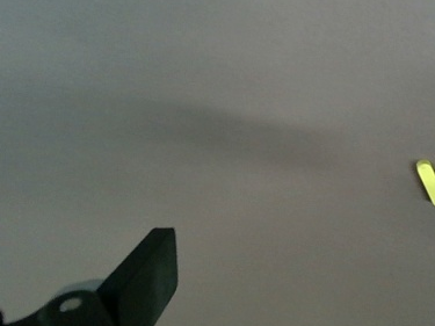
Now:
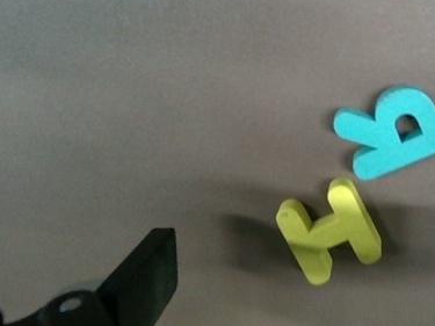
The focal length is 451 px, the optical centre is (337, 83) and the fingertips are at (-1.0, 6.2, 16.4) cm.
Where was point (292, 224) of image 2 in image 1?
[427, 172]
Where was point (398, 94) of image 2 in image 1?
out of view
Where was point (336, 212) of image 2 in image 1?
out of view
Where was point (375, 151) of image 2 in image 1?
out of view
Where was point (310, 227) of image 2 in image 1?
out of view
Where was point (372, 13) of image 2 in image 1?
out of view
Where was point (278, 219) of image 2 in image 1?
[419, 169]
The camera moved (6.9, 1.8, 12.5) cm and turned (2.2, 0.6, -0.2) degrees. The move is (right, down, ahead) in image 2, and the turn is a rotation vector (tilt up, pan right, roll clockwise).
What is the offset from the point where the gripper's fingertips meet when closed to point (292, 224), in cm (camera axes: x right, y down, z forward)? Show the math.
Same point in image 1: (427, 172)
Lens distortion: small
With the camera's turn undone = (427, 172) rotated by (-2.2, -0.6, 0.2) degrees = (422, 190)
Shift in x = 422 - 292 = 130 px
Pixels from centre = 422 - 337 = 85 px
Depth = (focal length × move right - pixels from centre × move ahead) / shift = (451 × 6.9 - 85 × 12.5) / 130 = (3111.9 - 1062.5) / 130 = 2049.4 / 130 = 15.8 cm
Right of the camera = (x - centre x) × depth / focal length = (292 - 337) × 15.8 / 451 = -1.6 cm
Down from the camera = (y - centre y) × depth / focal length = (224 - 83) × 15.8 / 451 = 4.9 cm
Offset = (right, down, depth) - fingertips = (-1.6, 4.9, 15.8) - (-1.0, 6.2, 16.4) = (-0.6, -1.3, -0.6) cm
Would closing now pinch that exact spot? maybe
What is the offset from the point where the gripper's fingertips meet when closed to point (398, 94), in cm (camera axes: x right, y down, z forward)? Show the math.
Same point in image 1: out of view, so can't triangulate
Depth by eye ≈ 14.8 cm
Right of the camera = (x - centre x) × depth / focal length = (398 - 337) × 14.8 / 451 = 2.0 cm
Down from the camera = (y - centre y) × depth / focal length = (94 - 83) × 14.8 / 451 = 0.4 cm
Offset = (right, down, depth) - fingertips = (2.0, 0.4, 14.8) - (-1.0, 6.2, 16.4) = (3.0, -5.8, -1.6) cm
Would closing now pinch that exact spot? no
